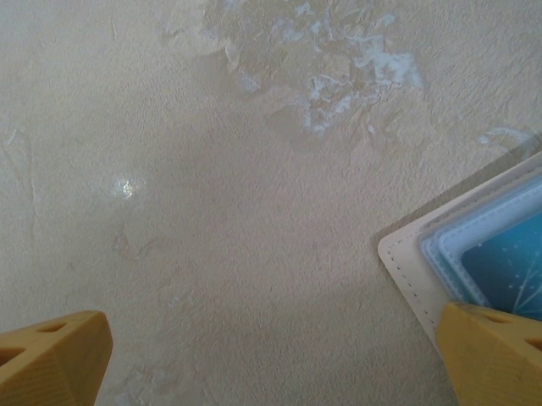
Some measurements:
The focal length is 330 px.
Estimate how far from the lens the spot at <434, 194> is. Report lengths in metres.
0.102 metres
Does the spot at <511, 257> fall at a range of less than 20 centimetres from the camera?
Yes
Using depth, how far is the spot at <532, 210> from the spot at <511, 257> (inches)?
0.5 inches
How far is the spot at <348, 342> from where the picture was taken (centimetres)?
10.5 centimetres
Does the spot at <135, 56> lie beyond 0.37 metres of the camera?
No
